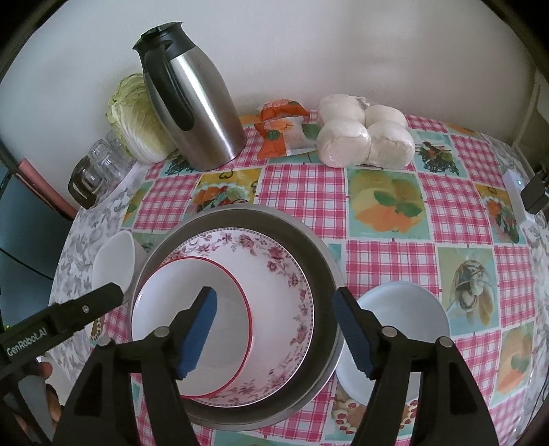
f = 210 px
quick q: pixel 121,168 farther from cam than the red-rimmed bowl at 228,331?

yep

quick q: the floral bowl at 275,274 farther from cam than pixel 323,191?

nope

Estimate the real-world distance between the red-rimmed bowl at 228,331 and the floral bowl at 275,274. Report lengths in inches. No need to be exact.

3 inches

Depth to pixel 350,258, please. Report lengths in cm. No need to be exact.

23 centimetres

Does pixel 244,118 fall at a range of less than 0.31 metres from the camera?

nope

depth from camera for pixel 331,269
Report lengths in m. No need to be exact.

0.17 metres

